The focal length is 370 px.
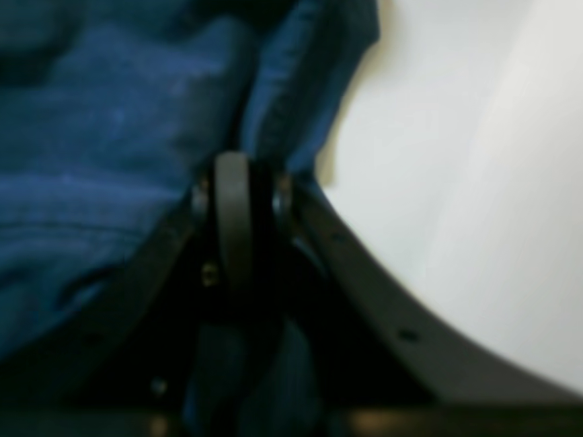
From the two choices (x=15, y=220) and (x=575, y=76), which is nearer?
(x=15, y=220)

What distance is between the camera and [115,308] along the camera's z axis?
61 millimetres

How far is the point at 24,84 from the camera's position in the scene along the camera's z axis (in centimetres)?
10.3

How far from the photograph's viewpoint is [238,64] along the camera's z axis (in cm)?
11.0

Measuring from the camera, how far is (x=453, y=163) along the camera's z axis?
0.421ft

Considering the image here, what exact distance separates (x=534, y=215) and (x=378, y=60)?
3.02 inches

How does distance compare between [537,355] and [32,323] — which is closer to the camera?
[32,323]

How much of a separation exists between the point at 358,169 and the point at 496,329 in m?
0.07

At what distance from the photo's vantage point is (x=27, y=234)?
9.6cm

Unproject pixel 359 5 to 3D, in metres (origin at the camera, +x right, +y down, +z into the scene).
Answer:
(0.021, -0.067, 0.116)

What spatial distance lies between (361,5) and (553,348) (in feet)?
0.45

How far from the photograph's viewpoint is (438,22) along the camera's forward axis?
4.92 inches

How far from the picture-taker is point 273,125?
4.29 inches

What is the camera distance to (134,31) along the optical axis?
0.353 ft

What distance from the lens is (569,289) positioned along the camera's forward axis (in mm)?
141

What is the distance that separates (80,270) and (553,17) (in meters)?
0.18

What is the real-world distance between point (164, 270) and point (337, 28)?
0.294ft

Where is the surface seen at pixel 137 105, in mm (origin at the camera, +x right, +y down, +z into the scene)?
(-47, -34, 106)

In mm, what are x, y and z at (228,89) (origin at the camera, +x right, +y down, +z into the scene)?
(-19, -39, 109)

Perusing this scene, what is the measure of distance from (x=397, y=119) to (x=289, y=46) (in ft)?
0.14
